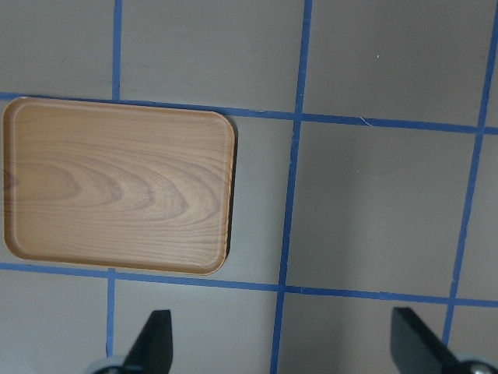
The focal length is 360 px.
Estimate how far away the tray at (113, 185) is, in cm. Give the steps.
True span ≈ 22.4 cm
Opposite edges: (109, 265), (121, 105)
Span in pixels = √((121 - 109)² + (265 - 105)²) = 160 px
Depth = focal length · true span / span in pixels = 360 · 22.4 / 160 = 50.4 cm
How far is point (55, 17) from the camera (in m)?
0.470
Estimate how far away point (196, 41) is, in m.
0.471
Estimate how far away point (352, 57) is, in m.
0.471
